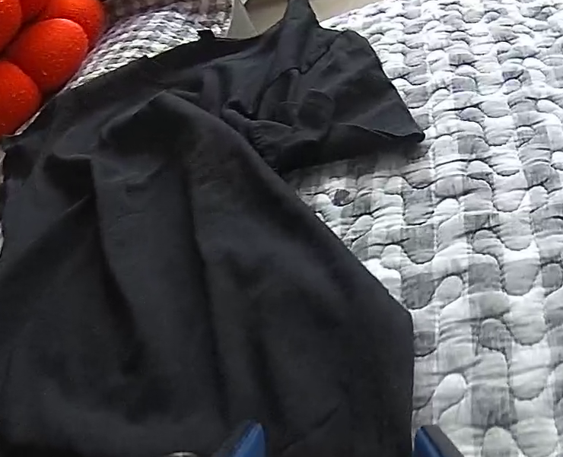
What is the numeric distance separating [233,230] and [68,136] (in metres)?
0.32

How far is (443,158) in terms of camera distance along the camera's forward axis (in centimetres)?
30.3

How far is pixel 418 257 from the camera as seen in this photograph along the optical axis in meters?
0.27

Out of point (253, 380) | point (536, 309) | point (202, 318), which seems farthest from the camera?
point (202, 318)

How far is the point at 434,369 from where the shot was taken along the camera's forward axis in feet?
0.75

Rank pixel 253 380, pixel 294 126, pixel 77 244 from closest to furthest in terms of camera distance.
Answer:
pixel 253 380, pixel 294 126, pixel 77 244

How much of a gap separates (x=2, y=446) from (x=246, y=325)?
0.20m

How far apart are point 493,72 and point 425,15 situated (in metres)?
0.11

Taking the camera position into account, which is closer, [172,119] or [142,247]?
[142,247]

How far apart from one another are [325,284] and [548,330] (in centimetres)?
10.8

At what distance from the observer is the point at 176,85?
0.53 m

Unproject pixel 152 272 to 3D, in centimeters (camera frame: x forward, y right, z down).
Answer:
(35.2, -8.2, 2.7)

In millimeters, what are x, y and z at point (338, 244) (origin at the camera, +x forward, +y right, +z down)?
(281, 29, 8)

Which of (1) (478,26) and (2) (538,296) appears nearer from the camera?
(2) (538,296)

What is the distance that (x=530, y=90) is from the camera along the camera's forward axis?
0.32 meters

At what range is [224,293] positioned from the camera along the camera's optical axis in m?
0.30

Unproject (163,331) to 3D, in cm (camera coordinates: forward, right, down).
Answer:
(31.2, -6.7, 5.7)

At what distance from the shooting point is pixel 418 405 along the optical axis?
220 millimetres

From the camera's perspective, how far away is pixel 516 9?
15.24 inches

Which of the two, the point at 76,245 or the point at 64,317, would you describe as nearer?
the point at 64,317

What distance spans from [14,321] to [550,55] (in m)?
0.43

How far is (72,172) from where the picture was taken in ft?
1.60

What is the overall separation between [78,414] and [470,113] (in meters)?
0.29
